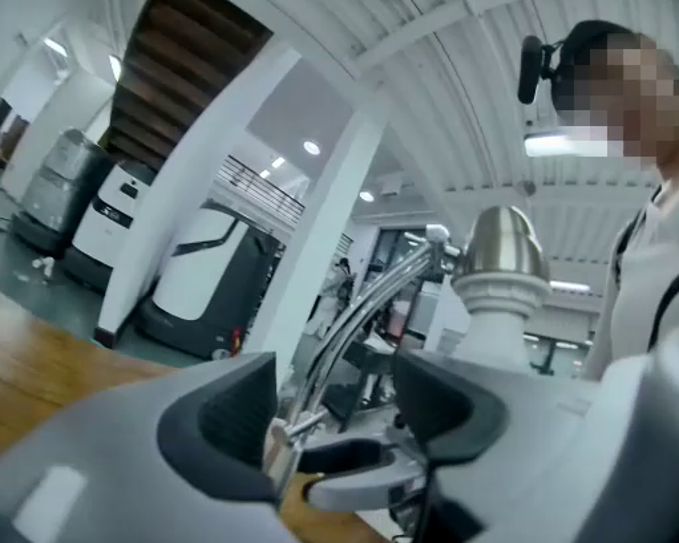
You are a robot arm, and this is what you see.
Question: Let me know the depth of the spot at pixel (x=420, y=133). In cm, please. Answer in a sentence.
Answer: The range from the camera to the spot at pixel (x=420, y=133) is 162.3 centimetres.

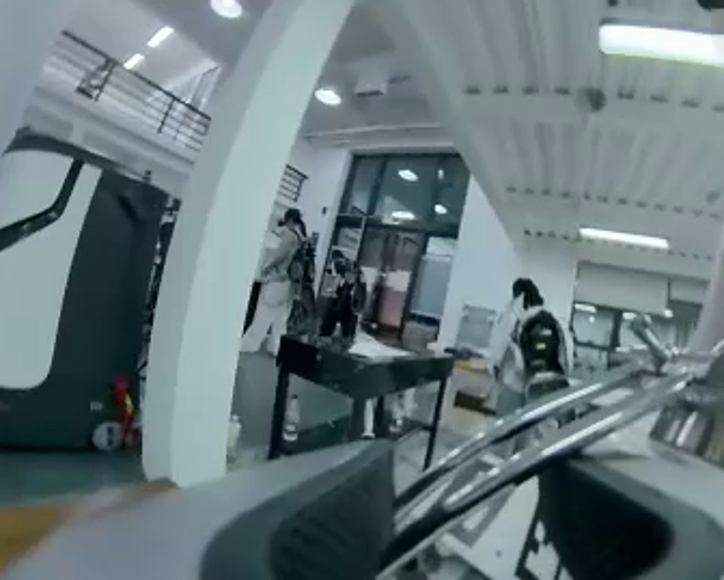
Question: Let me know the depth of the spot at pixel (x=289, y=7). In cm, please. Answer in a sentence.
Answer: The range from the camera to the spot at pixel (x=289, y=7) is 98.0 centimetres.

